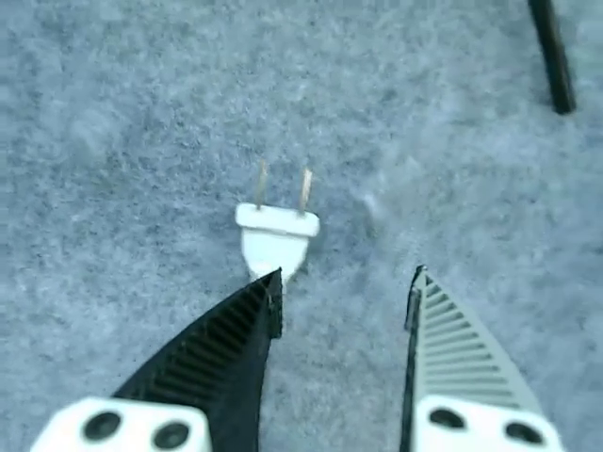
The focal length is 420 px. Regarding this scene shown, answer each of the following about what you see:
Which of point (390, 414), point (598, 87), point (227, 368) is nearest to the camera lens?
point (227, 368)

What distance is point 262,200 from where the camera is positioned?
0.441ft

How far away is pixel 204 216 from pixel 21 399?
0.10 meters

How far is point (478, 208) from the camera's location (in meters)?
0.13

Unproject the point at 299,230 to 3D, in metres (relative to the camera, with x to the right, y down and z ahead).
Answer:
(-0.001, 0.001, 0.131)

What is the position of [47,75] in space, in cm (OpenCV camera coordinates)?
(-7.9, -4.7, 13.2)

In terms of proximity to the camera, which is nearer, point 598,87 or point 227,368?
point 227,368

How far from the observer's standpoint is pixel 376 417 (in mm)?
146

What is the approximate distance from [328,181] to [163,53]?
6.3 cm

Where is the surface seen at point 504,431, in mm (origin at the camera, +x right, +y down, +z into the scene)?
(34, 34, 71)

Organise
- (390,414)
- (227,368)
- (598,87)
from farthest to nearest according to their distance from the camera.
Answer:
(390,414) → (598,87) → (227,368)

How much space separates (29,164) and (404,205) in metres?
0.12

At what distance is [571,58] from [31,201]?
0.560ft

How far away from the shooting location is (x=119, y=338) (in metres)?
0.15

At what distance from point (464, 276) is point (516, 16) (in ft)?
0.25

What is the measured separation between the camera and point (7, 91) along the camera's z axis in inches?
5.26

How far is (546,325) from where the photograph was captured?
136 millimetres

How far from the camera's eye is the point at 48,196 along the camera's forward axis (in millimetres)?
139

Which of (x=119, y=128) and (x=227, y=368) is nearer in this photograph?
(x=227, y=368)

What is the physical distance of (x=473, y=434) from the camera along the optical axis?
7.0 centimetres

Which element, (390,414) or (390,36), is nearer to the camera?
(390,36)

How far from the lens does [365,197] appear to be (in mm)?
132
